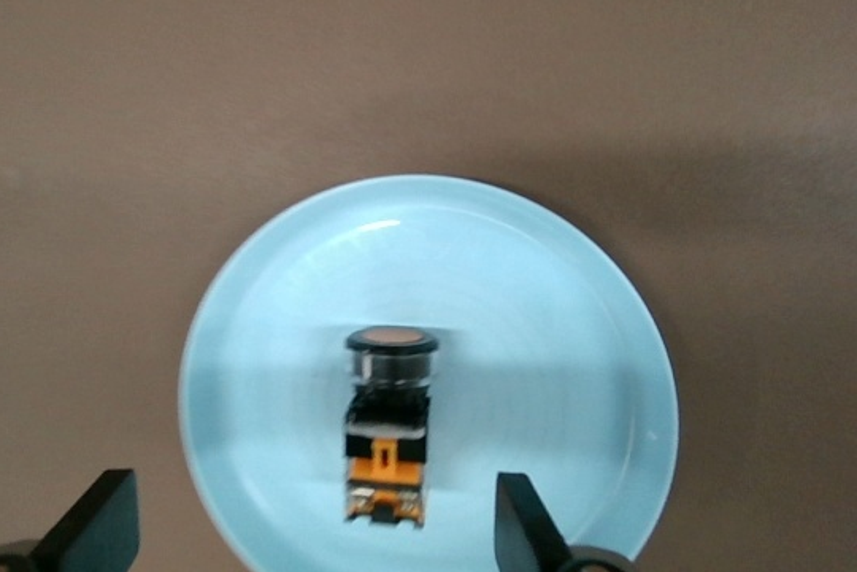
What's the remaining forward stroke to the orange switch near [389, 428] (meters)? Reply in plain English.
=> Along the tool axis, the orange switch near [389, 428] sits beyond the tool tip by 0.047m.
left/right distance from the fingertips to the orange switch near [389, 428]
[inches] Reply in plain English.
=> To line the gripper up with the orange switch near [389, 428], it needs to move 0.9in to the right.
